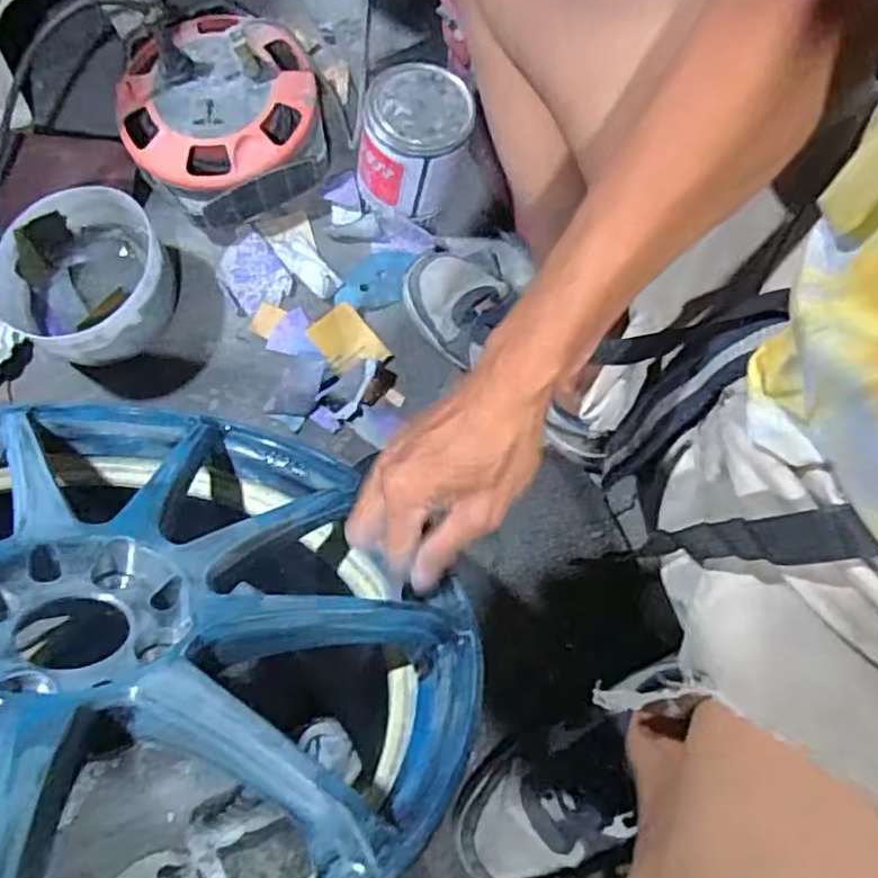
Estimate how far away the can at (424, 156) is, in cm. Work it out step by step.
Opposite edges: (416, 62), (417, 225)
Real size ≈ 16.5 cm
Size in pixels = √((417 − 416)² + (225 − 62)²) = 163 px
Focal length ≈ 700 px
Depth = focal length × real size ÷ size in pixels = 700 × 16.5 ÷ 163 = 70.9 cm
